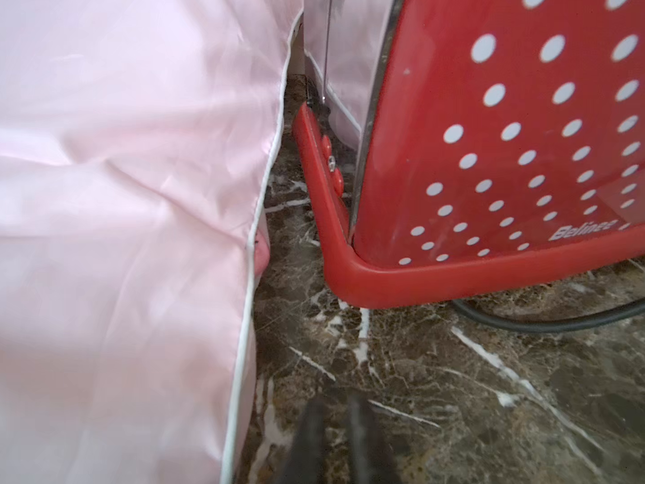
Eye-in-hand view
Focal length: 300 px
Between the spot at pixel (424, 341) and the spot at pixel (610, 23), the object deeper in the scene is the spot at pixel (424, 341).
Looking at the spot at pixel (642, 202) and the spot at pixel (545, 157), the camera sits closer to the spot at pixel (545, 157).
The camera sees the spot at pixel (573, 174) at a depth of 12.5 cm.
